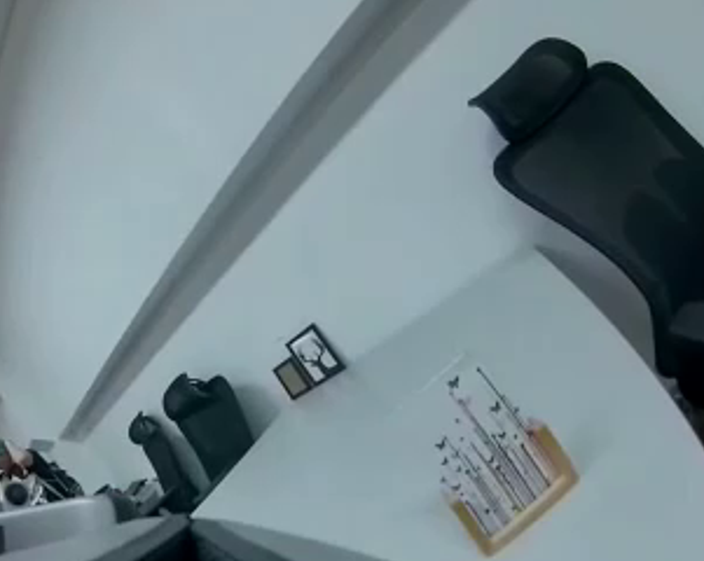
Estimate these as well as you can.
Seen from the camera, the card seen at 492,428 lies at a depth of 28.2 cm.
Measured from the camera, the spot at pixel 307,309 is 126.3 cm away.
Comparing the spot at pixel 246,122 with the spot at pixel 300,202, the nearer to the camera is the spot at pixel 246,122.
